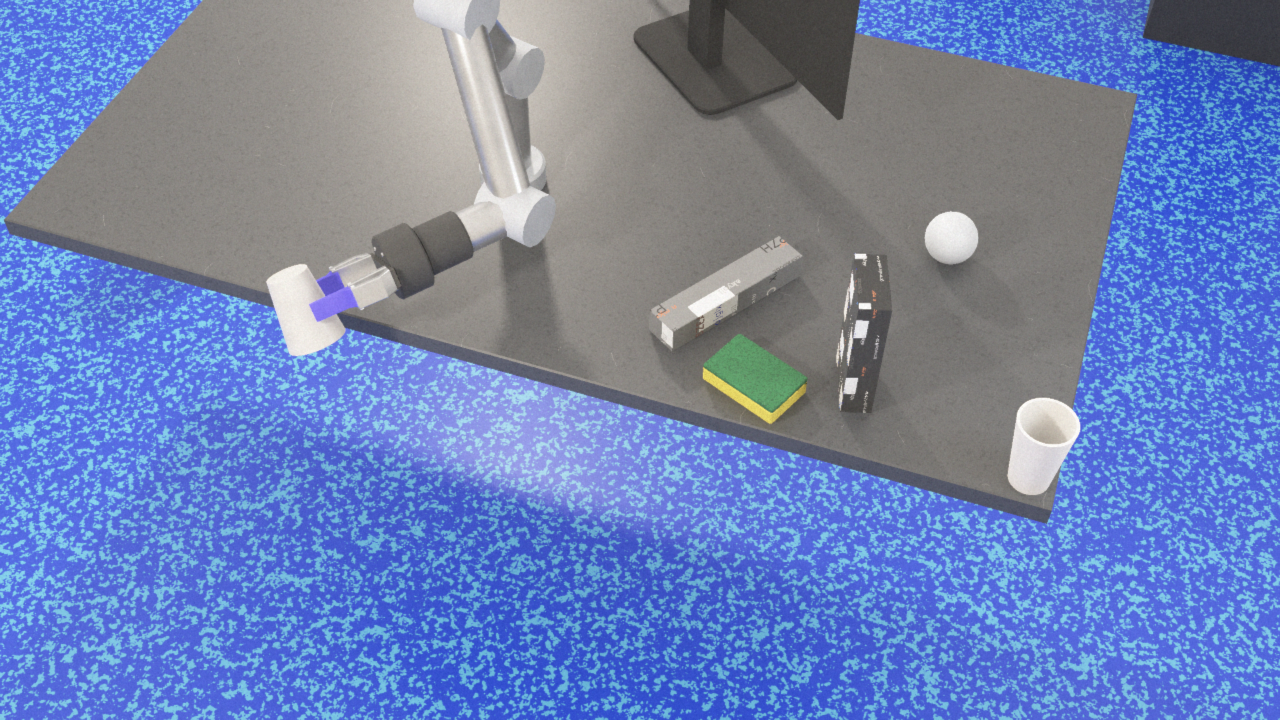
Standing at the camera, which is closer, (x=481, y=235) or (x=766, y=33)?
(x=481, y=235)

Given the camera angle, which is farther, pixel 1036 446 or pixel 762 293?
pixel 762 293

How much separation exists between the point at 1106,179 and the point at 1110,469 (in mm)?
785

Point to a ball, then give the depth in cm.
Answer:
(951, 238), 187.4 cm

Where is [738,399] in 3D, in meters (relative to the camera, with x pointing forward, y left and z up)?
(1.762, -0.116, -0.047)

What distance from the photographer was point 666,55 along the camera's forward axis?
2.18 metres

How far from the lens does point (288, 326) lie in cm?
170.2

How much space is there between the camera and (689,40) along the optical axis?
2.17 m

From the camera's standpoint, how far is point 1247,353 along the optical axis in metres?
2.83

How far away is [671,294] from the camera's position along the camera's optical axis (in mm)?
1882

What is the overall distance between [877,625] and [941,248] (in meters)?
0.80

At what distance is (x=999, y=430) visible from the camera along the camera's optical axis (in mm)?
1746

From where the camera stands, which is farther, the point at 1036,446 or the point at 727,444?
the point at 727,444

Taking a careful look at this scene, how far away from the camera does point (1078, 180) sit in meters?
2.03

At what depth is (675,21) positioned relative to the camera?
7.331 ft

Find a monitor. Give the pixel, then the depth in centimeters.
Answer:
(742, 63), 217.1 centimeters

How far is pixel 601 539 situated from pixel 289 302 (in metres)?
0.99

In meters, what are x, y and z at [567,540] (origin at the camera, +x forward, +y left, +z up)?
(2.539, 0.123, -0.307)

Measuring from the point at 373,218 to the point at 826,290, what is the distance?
1.966 feet
